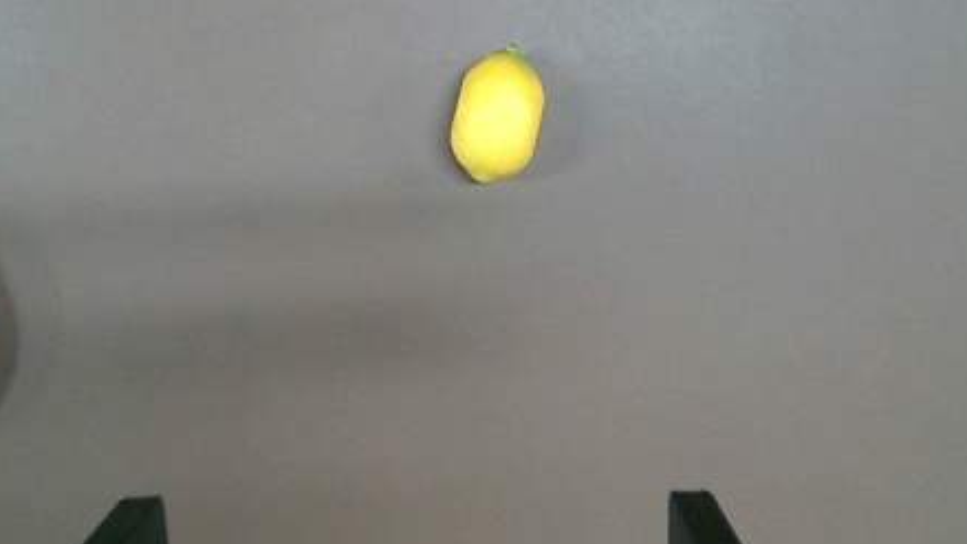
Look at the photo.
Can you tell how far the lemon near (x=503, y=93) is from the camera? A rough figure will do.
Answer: roughly 22 in
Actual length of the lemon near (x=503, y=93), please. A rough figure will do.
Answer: roughly 4 in
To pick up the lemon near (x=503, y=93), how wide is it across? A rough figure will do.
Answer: roughly 2 in
